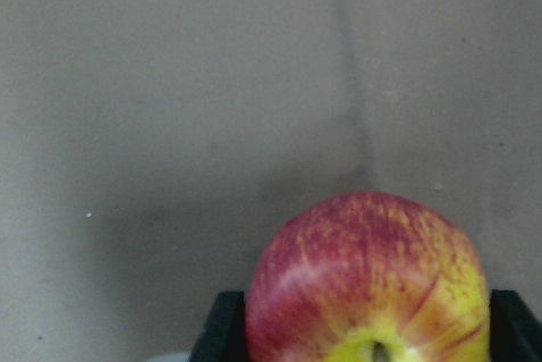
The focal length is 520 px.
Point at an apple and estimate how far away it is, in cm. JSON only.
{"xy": [366, 297], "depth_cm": 12.4}
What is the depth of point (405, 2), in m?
0.173
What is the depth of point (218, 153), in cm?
18.0
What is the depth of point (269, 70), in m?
0.176
